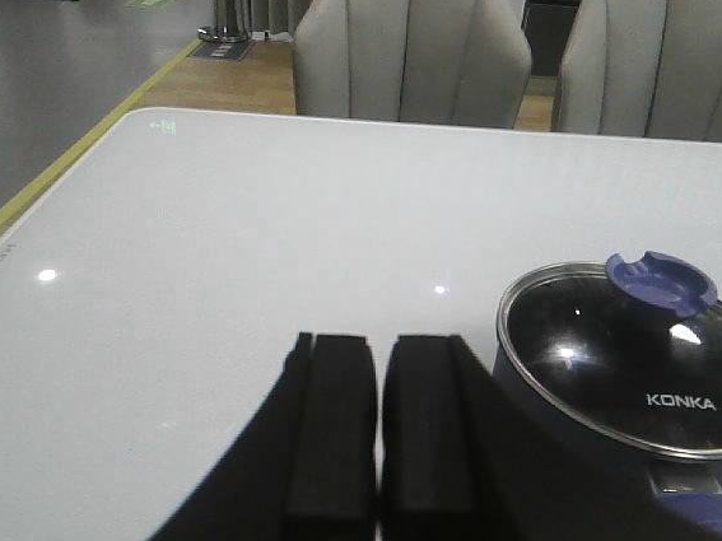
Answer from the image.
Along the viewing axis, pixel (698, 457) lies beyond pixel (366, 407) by 221 mm.
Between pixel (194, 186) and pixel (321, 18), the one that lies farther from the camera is pixel (321, 18).
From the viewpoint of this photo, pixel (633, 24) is 1219 mm away.
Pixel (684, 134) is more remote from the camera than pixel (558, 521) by 1213 mm.
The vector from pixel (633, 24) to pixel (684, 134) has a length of 253 mm.
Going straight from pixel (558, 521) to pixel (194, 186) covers 678 mm.
